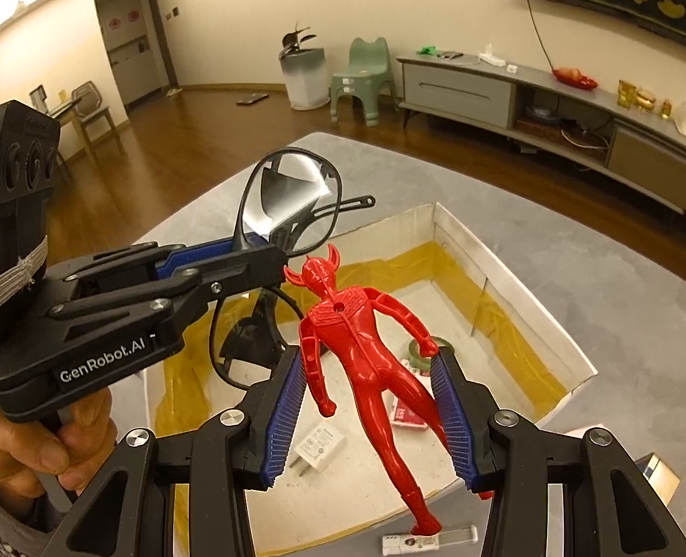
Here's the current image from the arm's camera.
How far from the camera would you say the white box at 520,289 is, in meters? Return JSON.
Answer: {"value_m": 0.230}
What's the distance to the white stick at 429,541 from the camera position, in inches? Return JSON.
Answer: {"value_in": 8.1}
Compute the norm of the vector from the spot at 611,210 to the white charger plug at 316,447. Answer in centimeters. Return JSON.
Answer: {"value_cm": 151.3}
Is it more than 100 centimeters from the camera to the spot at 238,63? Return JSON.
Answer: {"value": true}
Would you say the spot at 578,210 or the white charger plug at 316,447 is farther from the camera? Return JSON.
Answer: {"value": "spot at 578,210"}
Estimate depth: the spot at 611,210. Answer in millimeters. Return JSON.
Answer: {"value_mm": 1080}
